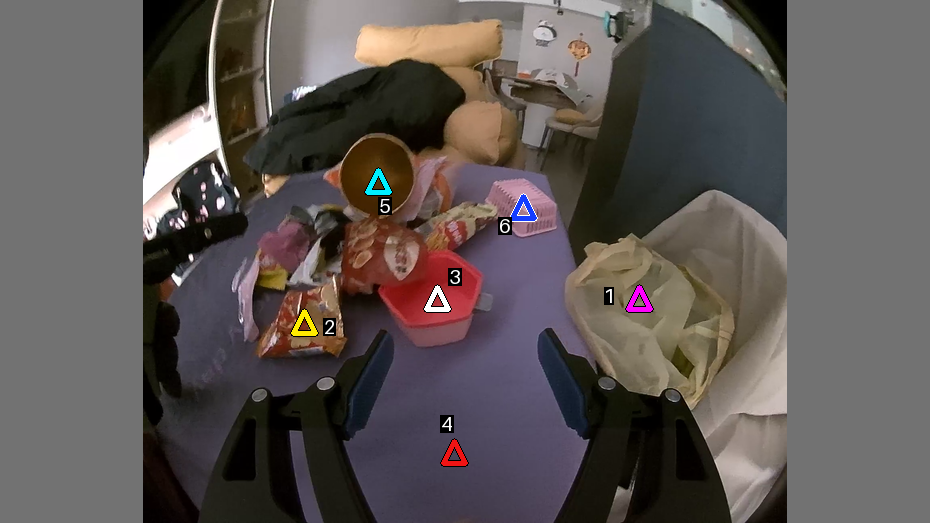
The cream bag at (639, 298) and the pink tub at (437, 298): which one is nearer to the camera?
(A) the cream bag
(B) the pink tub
(B)

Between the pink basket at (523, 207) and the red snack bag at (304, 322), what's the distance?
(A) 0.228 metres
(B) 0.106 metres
(A)

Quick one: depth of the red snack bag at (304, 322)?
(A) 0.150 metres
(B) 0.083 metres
(A)

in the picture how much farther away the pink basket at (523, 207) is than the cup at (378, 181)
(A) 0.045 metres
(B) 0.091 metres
(A)

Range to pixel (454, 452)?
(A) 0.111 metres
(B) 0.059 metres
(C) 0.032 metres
(A)

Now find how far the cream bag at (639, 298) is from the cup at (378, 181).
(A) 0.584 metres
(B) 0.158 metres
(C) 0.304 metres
(C)

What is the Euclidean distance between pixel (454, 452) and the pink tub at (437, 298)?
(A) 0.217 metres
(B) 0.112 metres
(B)

